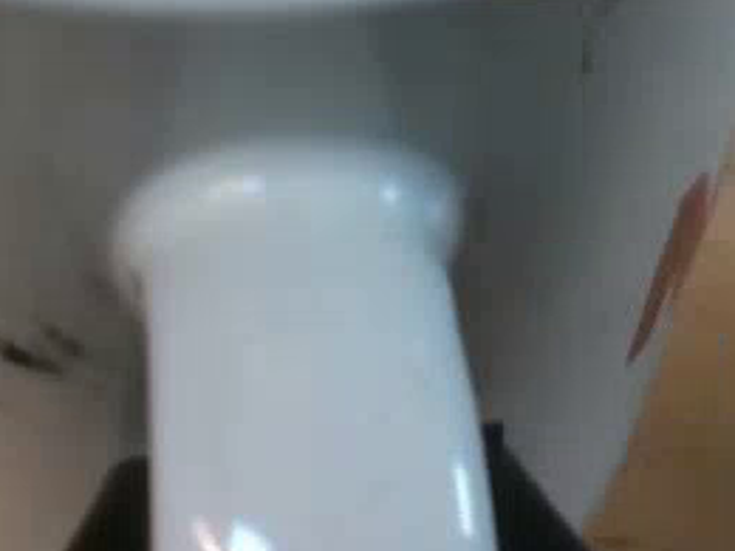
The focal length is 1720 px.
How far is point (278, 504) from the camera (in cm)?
8.1
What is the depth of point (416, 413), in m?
0.09
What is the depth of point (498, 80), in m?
0.10
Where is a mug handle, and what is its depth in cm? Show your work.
Location: (326, 546)
Edge pixels: (150, 504), (486, 477)
Size in the image = sqrt((486 - 150)^2 + (504 - 477)^2) = 337 px
Actual size ≈ 1.6 cm
Distance = focal length * actual size / size in the image = 1720 * 1.6 / 337 = 8.2 cm
